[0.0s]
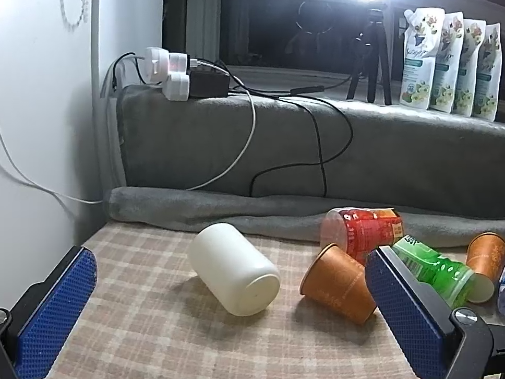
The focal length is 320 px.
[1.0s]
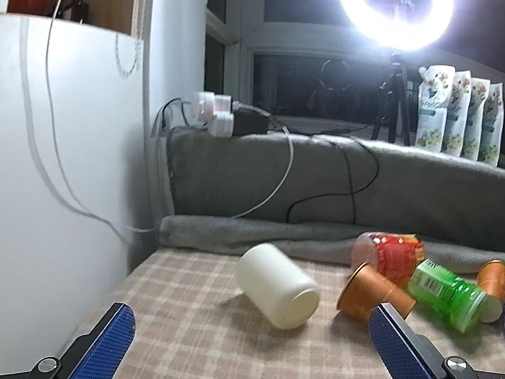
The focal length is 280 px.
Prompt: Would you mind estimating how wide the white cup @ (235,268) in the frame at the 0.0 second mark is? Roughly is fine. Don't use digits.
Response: Three inches.

